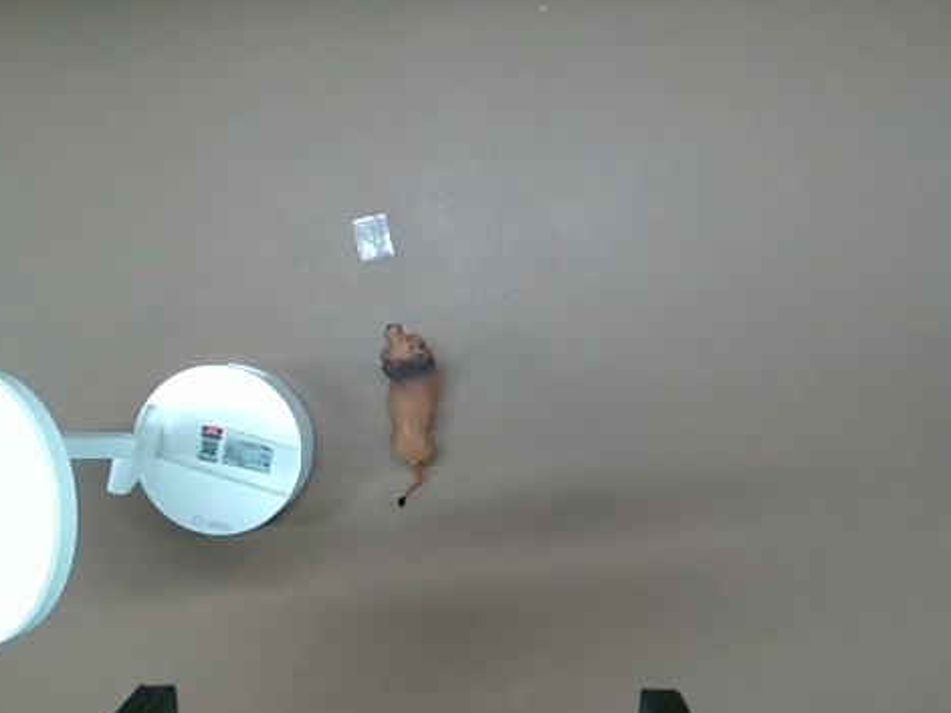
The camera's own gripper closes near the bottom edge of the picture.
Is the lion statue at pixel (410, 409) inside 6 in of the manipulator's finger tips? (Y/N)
N
